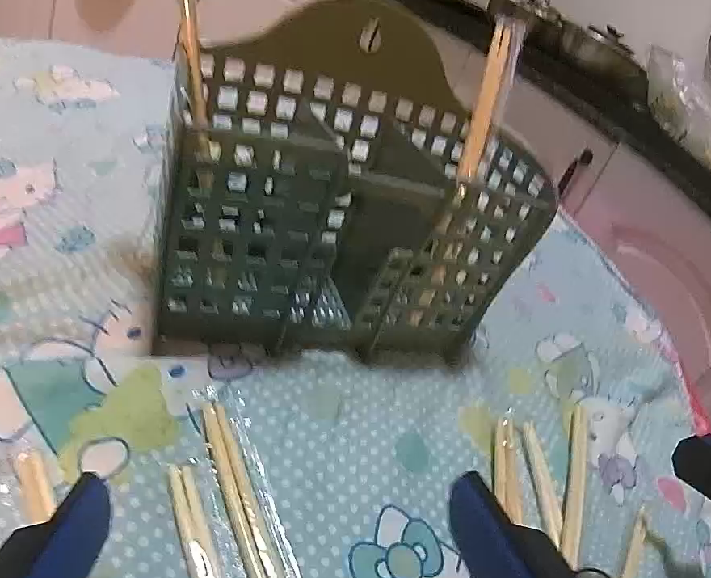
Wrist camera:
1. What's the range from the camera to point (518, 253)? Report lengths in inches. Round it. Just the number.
10
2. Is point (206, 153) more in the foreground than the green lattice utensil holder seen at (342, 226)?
yes
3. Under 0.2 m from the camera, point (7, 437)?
yes
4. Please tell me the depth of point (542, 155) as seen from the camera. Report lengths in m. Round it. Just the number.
0.74
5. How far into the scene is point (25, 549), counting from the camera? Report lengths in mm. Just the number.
62
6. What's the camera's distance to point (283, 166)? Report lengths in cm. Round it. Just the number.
18
